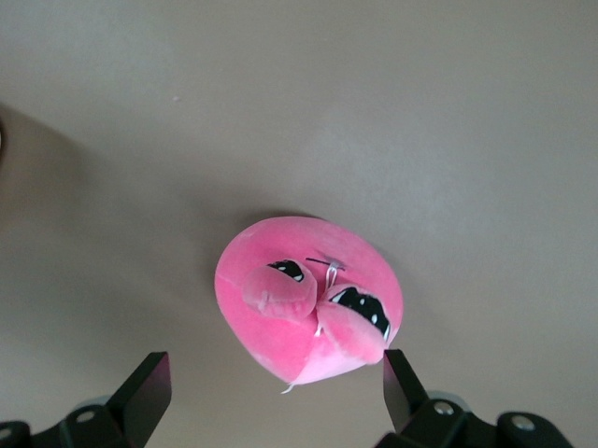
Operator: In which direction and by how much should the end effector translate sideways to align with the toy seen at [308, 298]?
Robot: 1.7 cm to the right.
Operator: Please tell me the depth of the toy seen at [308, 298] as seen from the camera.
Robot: About 24.1 cm.
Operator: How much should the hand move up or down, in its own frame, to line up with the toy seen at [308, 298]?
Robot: Around 0.2 cm up, I think.
